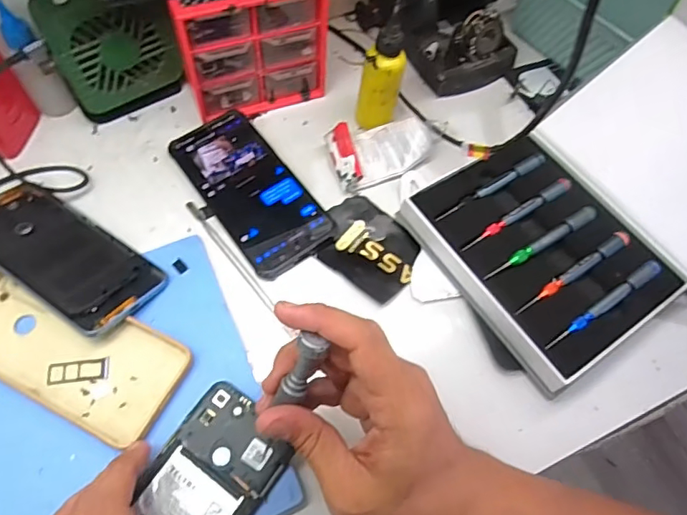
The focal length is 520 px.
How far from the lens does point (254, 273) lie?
0.419 meters

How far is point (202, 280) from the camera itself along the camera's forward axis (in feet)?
1.354

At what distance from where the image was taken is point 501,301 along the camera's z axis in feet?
1.282

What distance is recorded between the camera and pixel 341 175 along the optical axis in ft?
1.508

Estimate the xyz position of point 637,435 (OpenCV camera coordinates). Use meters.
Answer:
(0.625, 0.378, 1.107)

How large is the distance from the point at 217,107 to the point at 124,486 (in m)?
0.344

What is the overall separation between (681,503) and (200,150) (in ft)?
3.747

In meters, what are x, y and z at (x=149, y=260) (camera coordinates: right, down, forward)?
(-0.154, 0.002, 0.413)

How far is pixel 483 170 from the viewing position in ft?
1.494

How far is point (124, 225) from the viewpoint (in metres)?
0.439

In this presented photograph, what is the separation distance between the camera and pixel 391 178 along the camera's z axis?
0.473 m

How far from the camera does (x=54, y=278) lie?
0.386m

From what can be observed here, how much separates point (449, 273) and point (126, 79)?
333 millimetres

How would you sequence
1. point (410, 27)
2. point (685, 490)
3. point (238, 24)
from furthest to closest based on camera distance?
1. point (685, 490)
2. point (410, 27)
3. point (238, 24)

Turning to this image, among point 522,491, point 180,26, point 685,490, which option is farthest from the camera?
point 685,490

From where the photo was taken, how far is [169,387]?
363mm

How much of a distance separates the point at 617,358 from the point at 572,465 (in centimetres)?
76.6

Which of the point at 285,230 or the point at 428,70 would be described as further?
the point at 428,70

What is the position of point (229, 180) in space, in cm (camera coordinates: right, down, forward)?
(-10.0, -6.8, 45.7)

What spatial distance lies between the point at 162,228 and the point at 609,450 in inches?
41.51

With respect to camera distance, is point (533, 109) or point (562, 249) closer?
point (562, 249)

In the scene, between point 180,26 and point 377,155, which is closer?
point 180,26

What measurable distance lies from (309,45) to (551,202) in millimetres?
259
